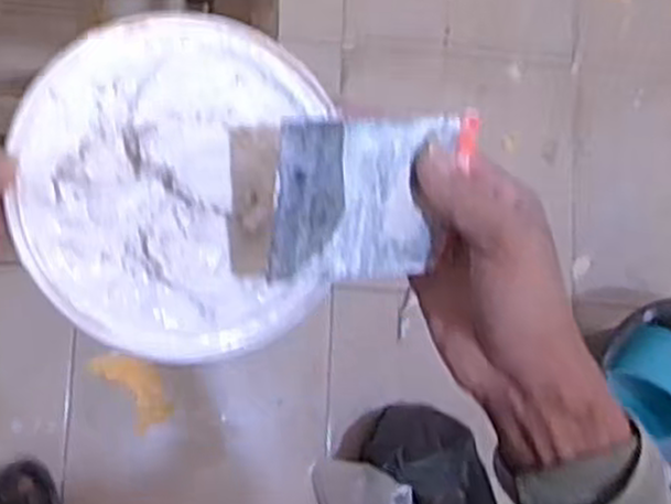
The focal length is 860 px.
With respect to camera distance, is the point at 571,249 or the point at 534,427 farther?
the point at 571,249

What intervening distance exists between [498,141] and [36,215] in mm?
1185

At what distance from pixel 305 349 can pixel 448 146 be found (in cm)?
100.4

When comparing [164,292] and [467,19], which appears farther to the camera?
[467,19]

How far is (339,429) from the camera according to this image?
54.27 inches

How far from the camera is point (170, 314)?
0.43 m

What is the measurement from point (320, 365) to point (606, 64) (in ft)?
2.46

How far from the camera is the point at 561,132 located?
1510 millimetres

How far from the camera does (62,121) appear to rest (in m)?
0.43

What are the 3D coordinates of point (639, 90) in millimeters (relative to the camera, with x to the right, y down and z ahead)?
(523, -285, 1641)

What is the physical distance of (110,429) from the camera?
128.0 centimetres

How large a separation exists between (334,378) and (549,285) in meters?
1.02

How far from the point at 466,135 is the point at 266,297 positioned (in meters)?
0.13

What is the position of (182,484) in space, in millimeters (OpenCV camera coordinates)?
(-238, 361, 1319)

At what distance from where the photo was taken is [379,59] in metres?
1.47

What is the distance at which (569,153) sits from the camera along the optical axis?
1508 millimetres

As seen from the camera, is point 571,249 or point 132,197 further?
point 571,249

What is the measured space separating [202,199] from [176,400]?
3.098 ft

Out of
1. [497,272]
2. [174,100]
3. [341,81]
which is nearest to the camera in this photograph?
[497,272]

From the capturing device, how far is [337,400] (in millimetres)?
1395

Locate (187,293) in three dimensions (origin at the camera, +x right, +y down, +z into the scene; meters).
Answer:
(-0.075, 0.021, 0.433)

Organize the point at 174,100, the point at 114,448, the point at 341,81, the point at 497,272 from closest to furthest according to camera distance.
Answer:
1. the point at 497,272
2. the point at 174,100
3. the point at 114,448
4. the point at 341,81

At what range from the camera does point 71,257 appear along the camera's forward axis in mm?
417
